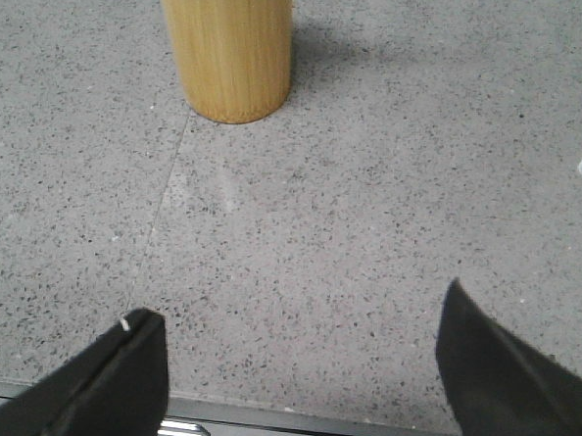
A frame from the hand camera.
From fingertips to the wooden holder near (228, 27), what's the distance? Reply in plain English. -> The wooden holder near (228, 27) sits 21.0 cm from the gripper's fingertips.
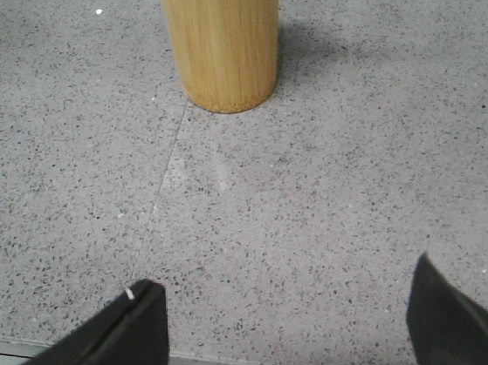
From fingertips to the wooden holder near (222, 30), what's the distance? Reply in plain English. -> The wooden holder near (222, 30) sits 21.0 cm from the gripper's fingertips.
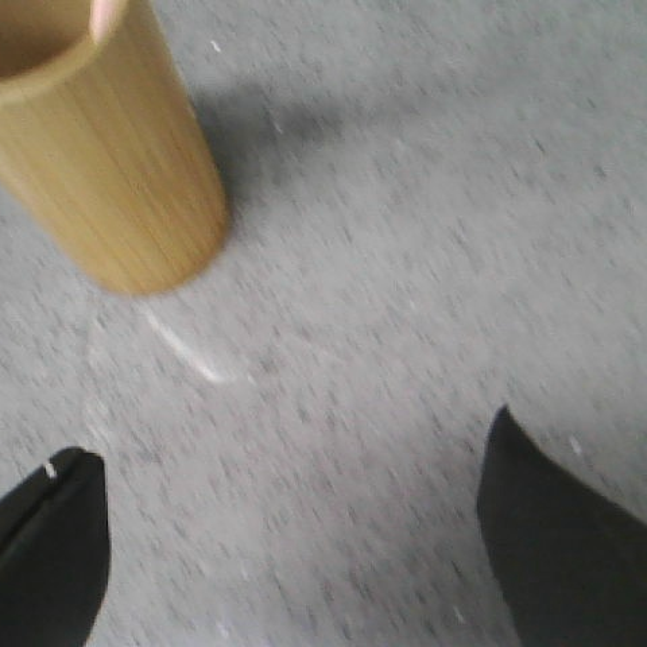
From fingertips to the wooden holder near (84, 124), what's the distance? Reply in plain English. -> The wooden holder near (84, 124) sits 14.0 cm from the gripper's fingertips.
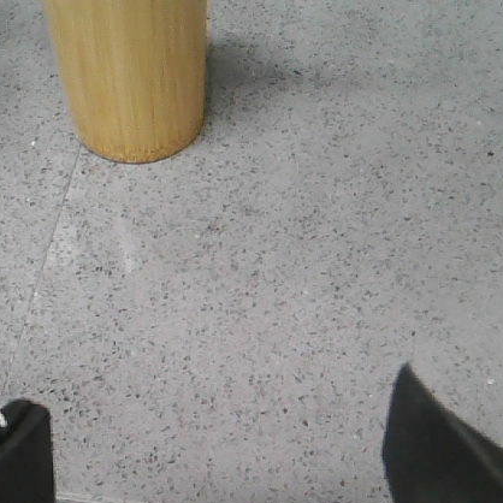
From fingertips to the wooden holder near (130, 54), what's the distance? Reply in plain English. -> The wooden holder near (130, 54) sits 21.2 cm from the gripper's fingertips.
